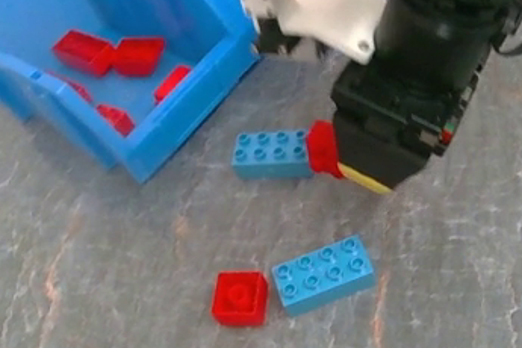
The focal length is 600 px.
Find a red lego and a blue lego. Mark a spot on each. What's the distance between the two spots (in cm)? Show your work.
Red lego: at (239, 306), depth ≈ 40.2 cm
Blue lego: at (333, 273), depth ≈ 39.5 cm
Offset in the image plane ≈ 6.7 cm
Depth offset = 40.2 − 39.5 = 0.7 cm
Straight-line distance = √(offset in the image plane² + depth offset²) = √(6.7² + 0.7²) = 6.7 cm
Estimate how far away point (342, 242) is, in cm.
40.3
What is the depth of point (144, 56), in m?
0.566
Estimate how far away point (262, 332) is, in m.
0.405
